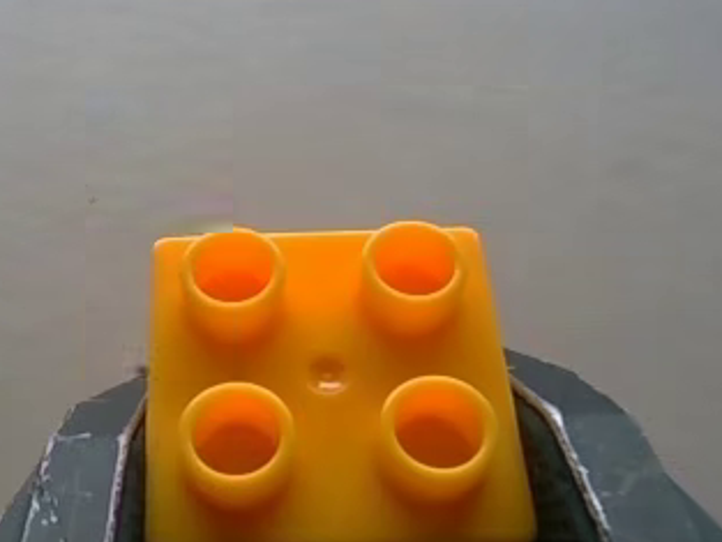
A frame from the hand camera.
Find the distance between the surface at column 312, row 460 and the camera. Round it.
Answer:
approx. 7 centimetres
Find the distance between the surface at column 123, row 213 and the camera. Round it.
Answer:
approx. 14 centimetres
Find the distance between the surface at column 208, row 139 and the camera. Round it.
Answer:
approx. 15 centimetres
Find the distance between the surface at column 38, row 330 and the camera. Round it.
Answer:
approx. 12 centimetres
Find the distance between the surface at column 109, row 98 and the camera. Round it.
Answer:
approx. 15 centimetres
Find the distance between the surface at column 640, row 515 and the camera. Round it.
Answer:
approx. 7 centimetres
